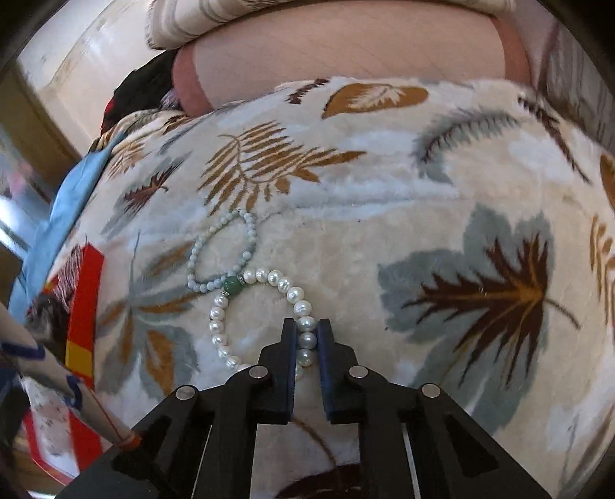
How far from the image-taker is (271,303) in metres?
0.132

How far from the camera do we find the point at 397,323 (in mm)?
109

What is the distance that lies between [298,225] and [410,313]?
8.8 cm

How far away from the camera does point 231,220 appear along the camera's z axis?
173 millimetres

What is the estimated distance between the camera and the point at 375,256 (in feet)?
0.428

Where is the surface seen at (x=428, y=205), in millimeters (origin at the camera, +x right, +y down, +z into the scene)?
(83, -40, 138)

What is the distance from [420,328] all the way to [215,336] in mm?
114

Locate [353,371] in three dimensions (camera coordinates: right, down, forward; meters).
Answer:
(0.018, 0.038, 0.077)

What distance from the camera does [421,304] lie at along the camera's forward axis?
11.0cm

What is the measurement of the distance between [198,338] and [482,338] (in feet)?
0.536

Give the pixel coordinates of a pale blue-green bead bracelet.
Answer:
[215, 253]

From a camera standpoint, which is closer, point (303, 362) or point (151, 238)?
point (303, 362)

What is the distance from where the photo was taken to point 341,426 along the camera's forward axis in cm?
9.1

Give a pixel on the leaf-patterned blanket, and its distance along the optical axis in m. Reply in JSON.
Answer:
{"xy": [384, 230], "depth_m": 0.137}

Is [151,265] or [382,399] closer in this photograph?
[382,399]

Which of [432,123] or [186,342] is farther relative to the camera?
[432,123]

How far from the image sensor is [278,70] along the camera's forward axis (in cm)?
32.3

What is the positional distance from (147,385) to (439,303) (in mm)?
191

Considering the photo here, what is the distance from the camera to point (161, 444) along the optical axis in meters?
0.046

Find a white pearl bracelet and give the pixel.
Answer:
(269, 280)
